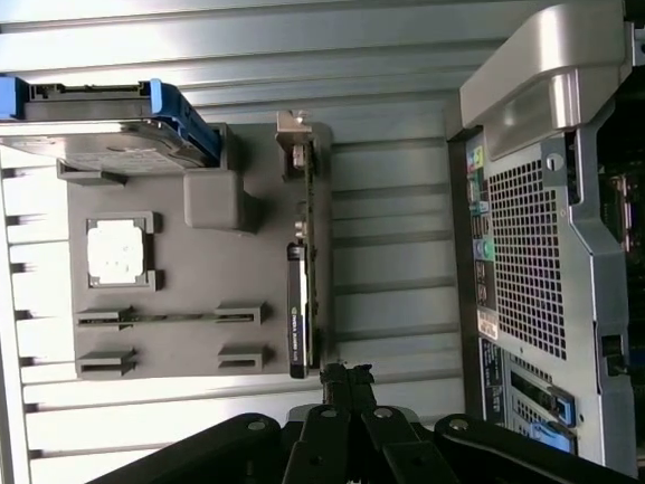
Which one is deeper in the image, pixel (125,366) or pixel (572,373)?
Pixel (125,366).

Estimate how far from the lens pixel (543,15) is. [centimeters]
Roughly 21cm.

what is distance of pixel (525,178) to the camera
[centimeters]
Roughly 27cm.

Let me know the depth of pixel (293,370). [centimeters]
Roughly 30cm.

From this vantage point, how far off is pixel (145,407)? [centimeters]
Roughly 37cm.

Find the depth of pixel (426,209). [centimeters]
Roughly 37cm.

